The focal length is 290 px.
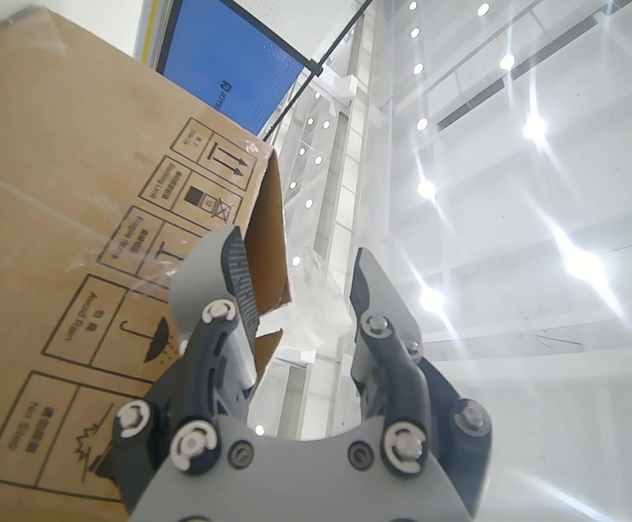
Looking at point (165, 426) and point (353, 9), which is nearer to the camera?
point (165, 426)

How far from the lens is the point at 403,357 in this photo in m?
0.080

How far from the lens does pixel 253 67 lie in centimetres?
211.1

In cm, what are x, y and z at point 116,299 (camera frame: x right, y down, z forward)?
(-8.8, 1.7, 12.0)

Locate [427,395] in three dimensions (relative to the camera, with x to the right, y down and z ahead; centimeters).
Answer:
(2.8, 3.4, 7.3)

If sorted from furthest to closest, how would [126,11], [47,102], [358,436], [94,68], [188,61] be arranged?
[188,61] > [126,11] > [94,68] > [47,102] > [358,436]

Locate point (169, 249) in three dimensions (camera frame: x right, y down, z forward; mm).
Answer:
(-76, -6, 143)

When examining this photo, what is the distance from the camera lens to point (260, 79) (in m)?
2.180

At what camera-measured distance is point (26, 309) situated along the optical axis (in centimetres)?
9.8

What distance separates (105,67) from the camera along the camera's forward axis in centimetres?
15.7

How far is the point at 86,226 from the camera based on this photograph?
0.401 ft

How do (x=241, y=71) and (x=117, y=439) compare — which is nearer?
(x=117, y=439)

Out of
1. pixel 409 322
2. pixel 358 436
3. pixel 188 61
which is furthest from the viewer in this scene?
pixel 188 61

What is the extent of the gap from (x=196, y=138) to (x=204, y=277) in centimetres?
12.8

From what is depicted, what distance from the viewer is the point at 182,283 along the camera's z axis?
97mm

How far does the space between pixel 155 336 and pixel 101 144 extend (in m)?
0.107

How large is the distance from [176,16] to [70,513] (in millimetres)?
2702

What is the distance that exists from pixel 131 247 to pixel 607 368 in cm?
412.9

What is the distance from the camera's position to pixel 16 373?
0.296 ft

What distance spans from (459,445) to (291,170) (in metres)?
7.091

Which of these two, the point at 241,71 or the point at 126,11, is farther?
the point at 241,71

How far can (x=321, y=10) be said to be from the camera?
175.8 centimetres

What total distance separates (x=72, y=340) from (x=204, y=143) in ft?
0.454
